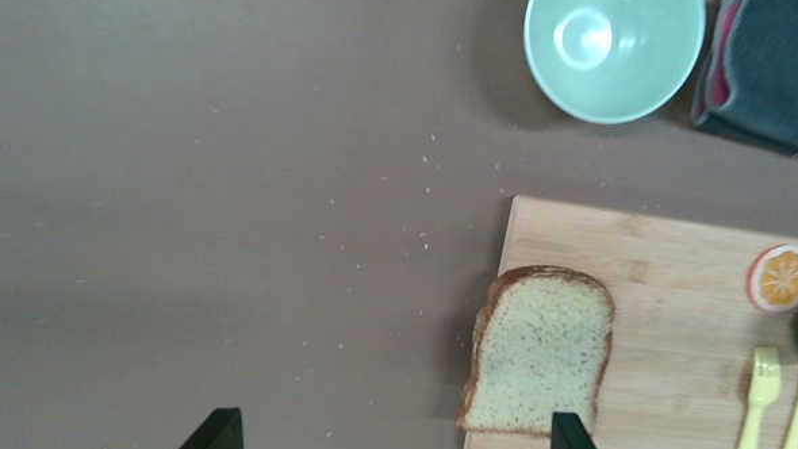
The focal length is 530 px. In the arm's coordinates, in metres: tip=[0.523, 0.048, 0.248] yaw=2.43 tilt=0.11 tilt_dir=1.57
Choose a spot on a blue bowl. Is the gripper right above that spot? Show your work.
Blue bowl: at (614, 27)
Going straight down, the gripper lands at: (395, 244)
Gap right in the picture: about 0.162 m
Gap up in the picture: about 0.160 m
Picture right, in the arm's axes = (cos(yaw), sin(yaw)) = (cos(2.43), sin(2.43)) = (-0.757, 0.653)
Picture up, in the arm's axes = (-sin(yaw), cos(yaw)) = (-0.653, -0.757)
Move = gap right * picture right + gap up * picture up = 0.162 * (-0.757, 0.653) + 0.160 * (-0.653, -0.757) = (-0.227, -0.015) m
Target = tip + move = (0.523, 0.048) + (-0.227, -0.015) = (0.296, 0.033) m
Distance to move = sqrt((-0.227)^2 + (-0.015)^2) = 0.227 m
Lined up (within 0.02 m)? 0.227 >= 0.02, so no
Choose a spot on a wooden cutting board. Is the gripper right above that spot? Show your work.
Wooden cutting board: at (690, 329)
Going straight down, the gripper lands at: (395, 244)
Gap right in the picture: about 0.245 m
Gap up in the picture: about -0.079 m
Picture right, in the arm's axes = (cos(yaw), sin(yaw)) = (cos(2.43), sin(2.43)) = (-0.757, 0.653)
Picture up, in the arm's axes = (-sin(yaw), cos(yaw)) = (-0.653, -0.757)
Move = gap right * picture right + gap up * picture up = 0.245 * (-0.757, 0.653) + (-0.079) * (-0.653, -0.757) = (-0.134, 0.220) m
Target = tip + move = (0.523, 0.048) + (-0.134, 0.220) = (0.389, 0.268) m
Distance to move = sqrt((-0.134)^2 + 0.220^2) = 0.258 m
Lined up (within 0.02 m)? 0.258 >= 0.02, so no
